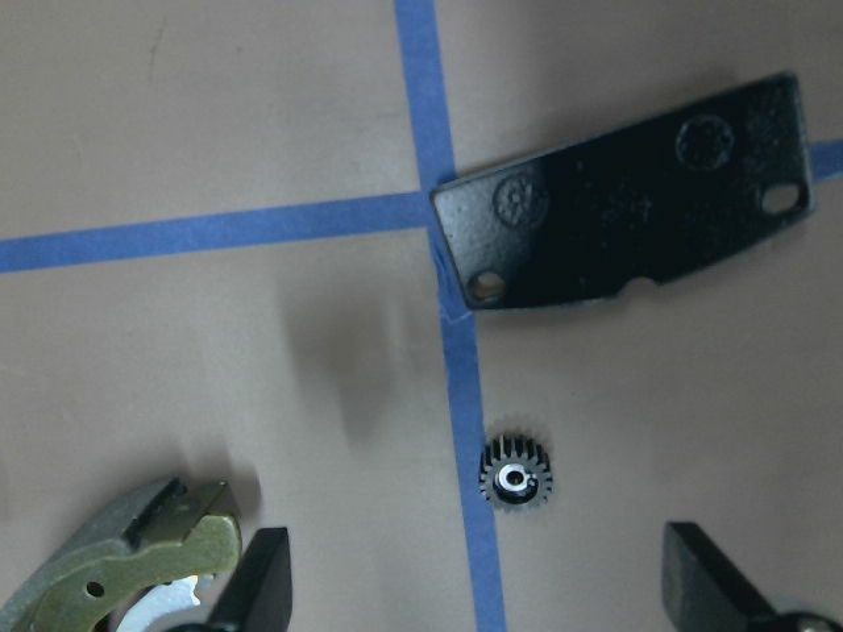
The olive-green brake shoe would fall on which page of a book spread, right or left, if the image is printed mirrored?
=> right
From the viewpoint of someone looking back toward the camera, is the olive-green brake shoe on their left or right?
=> right
